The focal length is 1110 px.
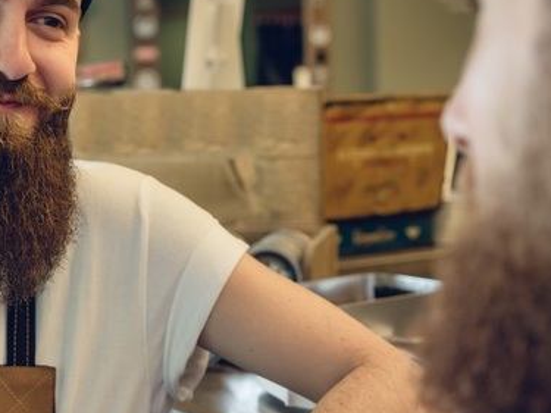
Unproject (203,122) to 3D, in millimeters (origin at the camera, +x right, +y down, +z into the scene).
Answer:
(-176, -204, 2705)

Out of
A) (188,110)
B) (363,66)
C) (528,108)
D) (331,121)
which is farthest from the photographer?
(363,66)

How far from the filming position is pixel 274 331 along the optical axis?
57.6 inches

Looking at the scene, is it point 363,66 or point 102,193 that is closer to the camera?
point 102,193

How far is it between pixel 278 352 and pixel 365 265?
7.03 ft

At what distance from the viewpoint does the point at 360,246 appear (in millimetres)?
3681

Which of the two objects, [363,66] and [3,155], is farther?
[363,66]

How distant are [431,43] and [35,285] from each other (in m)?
6.80

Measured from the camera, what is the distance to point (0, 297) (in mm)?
1400

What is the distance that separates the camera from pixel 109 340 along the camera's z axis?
4.70 feet

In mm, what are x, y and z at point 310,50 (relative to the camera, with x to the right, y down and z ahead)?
(236, -1047, 7464)

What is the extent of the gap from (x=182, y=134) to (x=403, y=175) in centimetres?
121

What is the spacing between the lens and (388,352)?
1466 mm

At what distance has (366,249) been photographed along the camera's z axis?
370cm

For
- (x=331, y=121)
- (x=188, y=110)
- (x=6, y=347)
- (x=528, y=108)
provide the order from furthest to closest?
(x=331, y=121) > (x=188, y=110) > (x=6, y=347) > (x=528, y=108)

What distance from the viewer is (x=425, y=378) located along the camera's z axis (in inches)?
27.4

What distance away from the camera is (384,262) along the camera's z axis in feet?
11.9

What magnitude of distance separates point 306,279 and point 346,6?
5.74 metres

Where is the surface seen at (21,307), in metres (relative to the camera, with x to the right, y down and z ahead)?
(-0.32, 0.13, 1.40)

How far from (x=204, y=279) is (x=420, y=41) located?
665 centimetres

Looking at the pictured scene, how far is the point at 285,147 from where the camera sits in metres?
2.81

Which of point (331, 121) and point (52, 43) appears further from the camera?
point (331, 121)

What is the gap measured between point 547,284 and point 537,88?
0.11 metres
